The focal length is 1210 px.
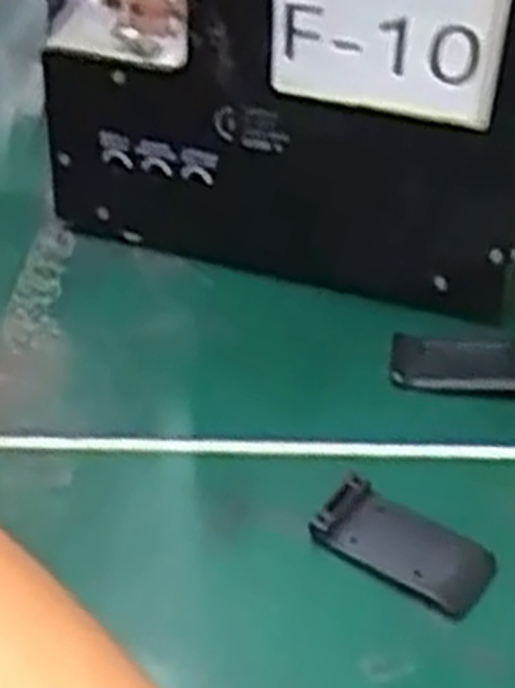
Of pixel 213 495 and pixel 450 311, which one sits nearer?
pixel 213 495

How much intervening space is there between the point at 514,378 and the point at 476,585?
0.095 meters

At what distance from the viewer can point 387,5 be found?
396 millimetres

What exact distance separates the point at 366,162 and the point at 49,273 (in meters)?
0.131

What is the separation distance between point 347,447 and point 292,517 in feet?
0.124

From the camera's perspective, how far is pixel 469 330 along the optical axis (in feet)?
1.498

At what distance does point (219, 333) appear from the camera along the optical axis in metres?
0.450

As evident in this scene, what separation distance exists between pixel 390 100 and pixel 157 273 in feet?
0.380

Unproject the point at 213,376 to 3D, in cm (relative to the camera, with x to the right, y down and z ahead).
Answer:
(-1.6, 1.2, 43.1)

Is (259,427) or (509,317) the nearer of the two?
(259,427)

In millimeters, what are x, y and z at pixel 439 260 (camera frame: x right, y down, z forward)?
(67, -30, 452)

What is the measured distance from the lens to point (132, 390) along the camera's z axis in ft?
1.377

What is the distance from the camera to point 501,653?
34.9 centimetres

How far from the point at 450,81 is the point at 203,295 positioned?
4.81 inches

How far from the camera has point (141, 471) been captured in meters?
0.398

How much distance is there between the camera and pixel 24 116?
603 millimetres

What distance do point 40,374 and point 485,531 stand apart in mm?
164

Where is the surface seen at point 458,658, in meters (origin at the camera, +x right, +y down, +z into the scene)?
(0.059, 0.092, 0.347)

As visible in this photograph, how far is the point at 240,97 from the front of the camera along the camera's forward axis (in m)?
0.435

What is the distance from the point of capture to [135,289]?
466 millimetres

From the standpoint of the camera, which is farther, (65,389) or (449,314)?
(449,314)
